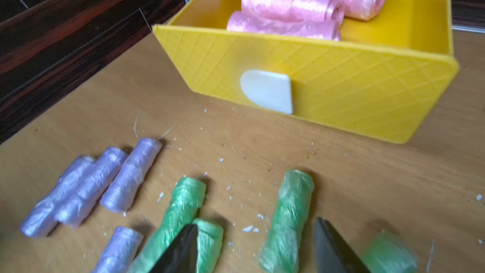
Hey, is the pink roll seen at (x=273, y=1) within 400 mm of your fingertips right now? Write 1 for yes and 0 for no. Answer: 1
Say the move that gets the fingers lined up with the green plastic roll seen at (x=280, y=249). Measure in millimeters. Answer: Right by 27 mm, then down by 120 mm
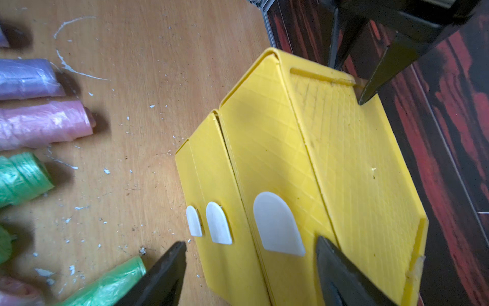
Hey, is the pink roll seen at (x=46, y=128) within 300 mm of your fingertips right now? Write 1 for yes and 0 for no. Answer: 1
Say the move that gets the fingers lined up with the green plastic roll seen at (x=102, y=293). Measure in millimeters. Answer: Left by 139 mm, then down by 97 mm
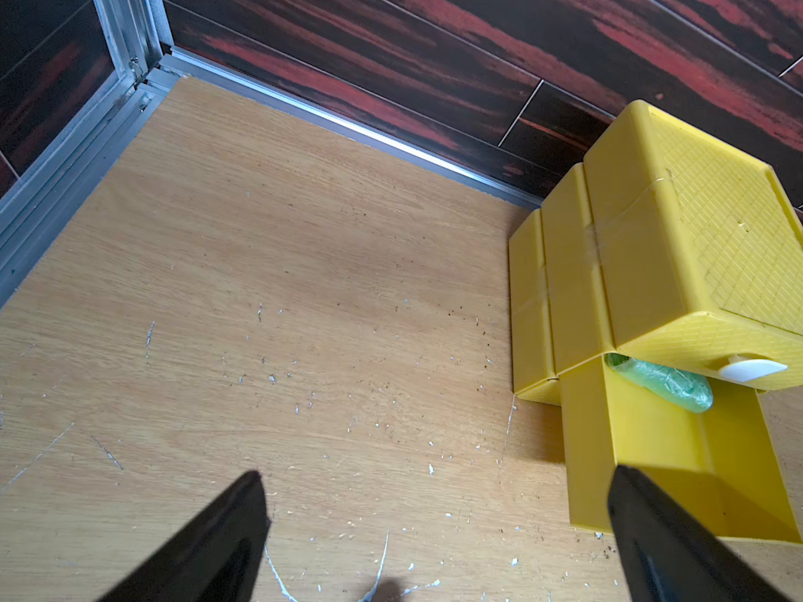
Hey, is the green plastic roll seen at (x=683, y=388) within 480 mm of your fingertips right now? Write 1 for yes and 0 for no. Answer: 1
